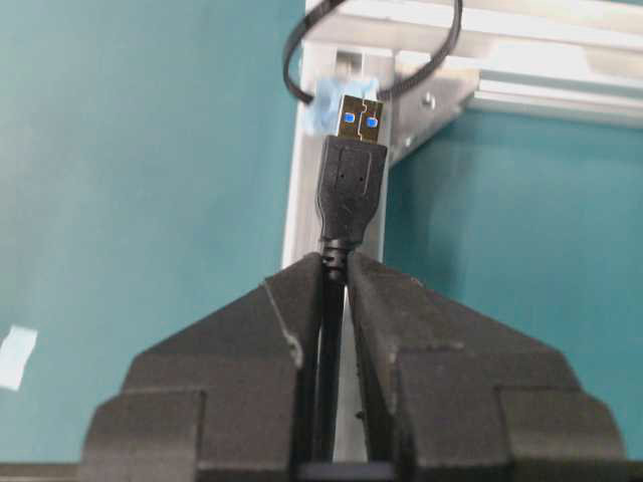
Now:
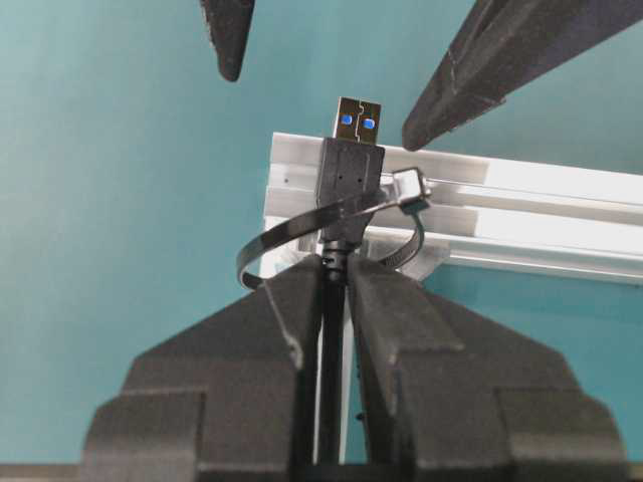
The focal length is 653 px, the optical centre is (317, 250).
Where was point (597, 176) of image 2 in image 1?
[620, 14]
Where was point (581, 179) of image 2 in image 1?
[605, 17]
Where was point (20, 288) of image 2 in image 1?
[70, 126]
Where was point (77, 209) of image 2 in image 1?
[122, 55]
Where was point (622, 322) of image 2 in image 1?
[642, 166]
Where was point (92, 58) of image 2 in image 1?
out of view
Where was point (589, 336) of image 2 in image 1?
[610, 178]
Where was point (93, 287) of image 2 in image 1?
[139, 126]
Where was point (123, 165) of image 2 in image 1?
[164, 15]
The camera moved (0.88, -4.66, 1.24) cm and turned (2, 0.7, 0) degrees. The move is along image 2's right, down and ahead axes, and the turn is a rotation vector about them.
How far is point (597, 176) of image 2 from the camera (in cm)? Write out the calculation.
In image 1: (620, 14)
Lens distortion: small
Without the rotation = (620, 14) rotated by (-2, -0.7, 0) degrees = (607, 41)
Parallax in y = 41 - 176 = -135 px
Pixels from centre = 41 - 250 = -209 px
Depth = (focal length * move down - pixels from centre * move ahead) / parallax = (653 * (-4.66) - (-209) * 1.24) / (-135) = (-3042.98 - (-259.16)) / (-135) = -2783.82 / (-135) = 20.6 cm
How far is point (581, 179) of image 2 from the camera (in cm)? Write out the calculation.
In image 1: (605, 17)
Lens distortion: small
Without the rotation = (605, 17) rotated by (-2, -0.7, 0) degrees = (592, 44)
Parallax in y = 44 - 179 = -135 px
Pixels from centre = 44 - 250 = -206 px
Depth = (focal length * move down - pixels from centre * move ahead) / parallax = (653 * (-4.66) - (-206) * 1.24) / (-135) = (-3042.98 - (-255.44)) / (-135) = -2787.54 / (-135) = 20.6 cm
